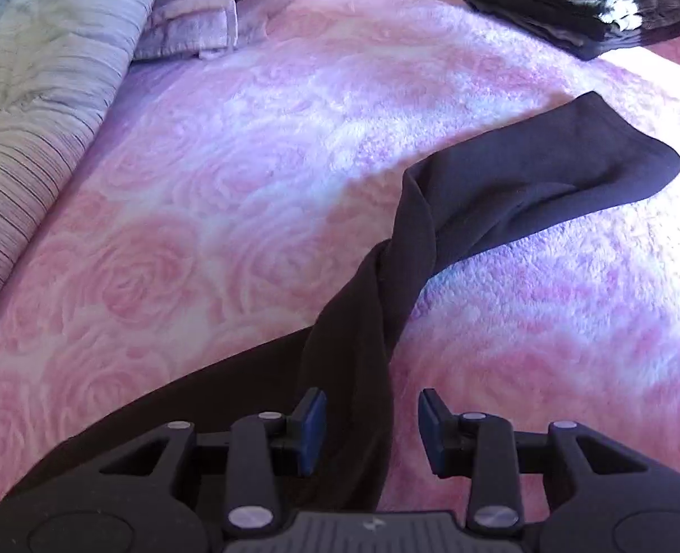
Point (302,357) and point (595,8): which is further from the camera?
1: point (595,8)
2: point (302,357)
1
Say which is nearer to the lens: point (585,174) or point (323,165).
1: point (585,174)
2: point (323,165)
1
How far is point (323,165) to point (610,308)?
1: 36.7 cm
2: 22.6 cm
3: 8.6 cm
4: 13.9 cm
2
